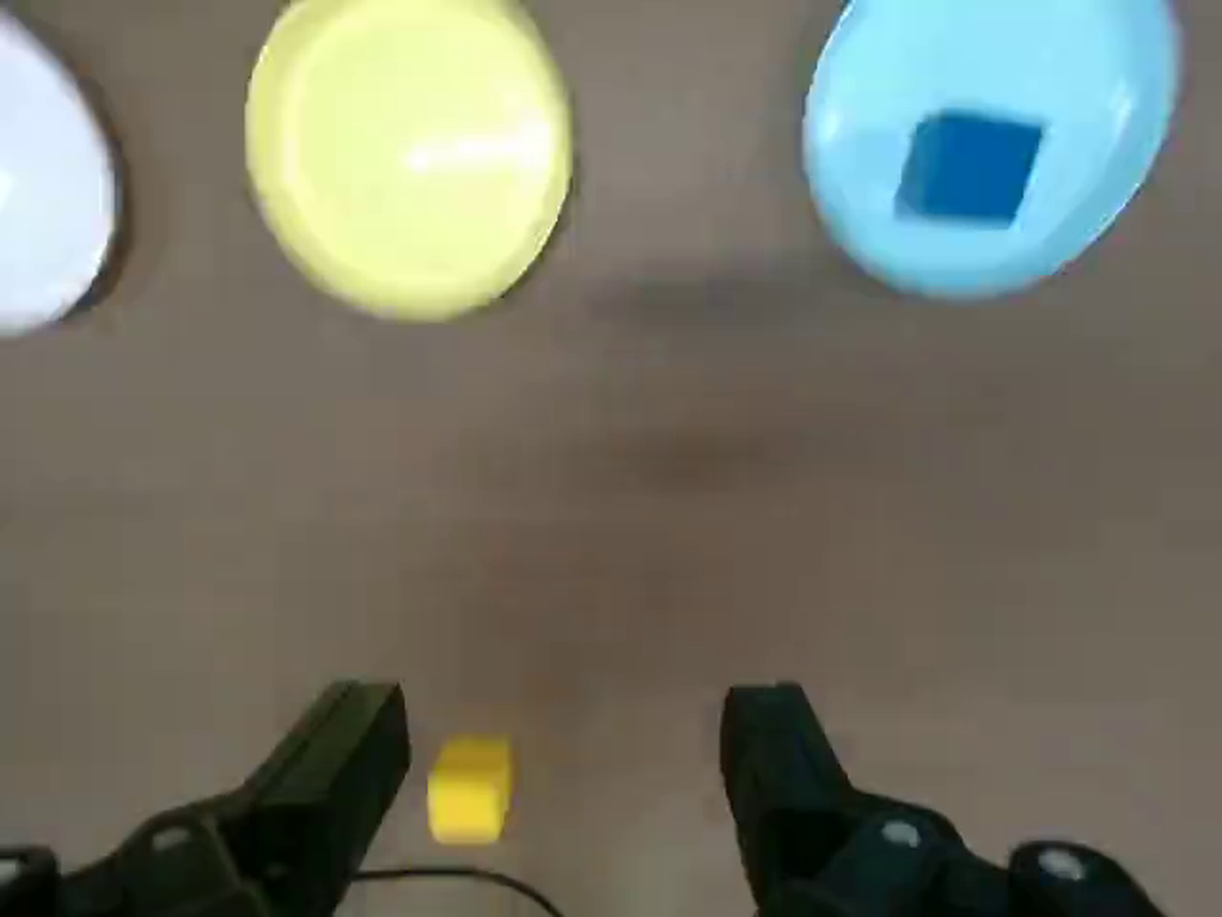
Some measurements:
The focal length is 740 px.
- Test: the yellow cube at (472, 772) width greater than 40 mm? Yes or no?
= yes
